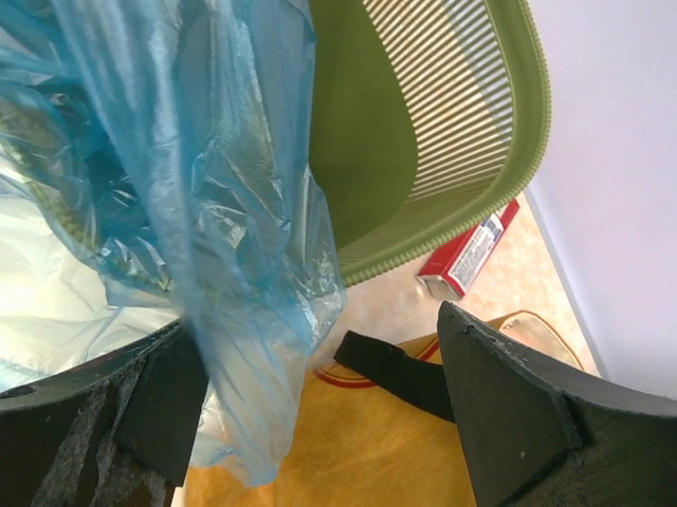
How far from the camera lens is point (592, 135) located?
0.569 meters

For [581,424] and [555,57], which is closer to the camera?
[581,424]

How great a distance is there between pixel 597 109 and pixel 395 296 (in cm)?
37.3

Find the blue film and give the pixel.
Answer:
(226,242)

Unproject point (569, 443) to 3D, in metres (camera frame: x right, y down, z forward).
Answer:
(0.038, 0.031, 0.067)

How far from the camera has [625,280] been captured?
0.619 m

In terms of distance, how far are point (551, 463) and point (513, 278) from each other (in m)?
0.587

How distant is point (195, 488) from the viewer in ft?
1.222

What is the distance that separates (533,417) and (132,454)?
8.1cm

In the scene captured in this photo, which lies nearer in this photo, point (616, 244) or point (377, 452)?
point (377, 452)

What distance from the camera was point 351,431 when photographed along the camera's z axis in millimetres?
313

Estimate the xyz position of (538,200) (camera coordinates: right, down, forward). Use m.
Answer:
(0.326, -0.092, 0.669)

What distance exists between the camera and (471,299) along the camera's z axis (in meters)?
0.574

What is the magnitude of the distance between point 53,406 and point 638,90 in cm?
64.9

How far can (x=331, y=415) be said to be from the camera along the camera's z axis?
1.088 ft

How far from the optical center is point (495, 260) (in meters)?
0.604

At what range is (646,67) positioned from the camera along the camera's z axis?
490 millimetres

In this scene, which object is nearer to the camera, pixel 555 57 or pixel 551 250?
pixel 555 57
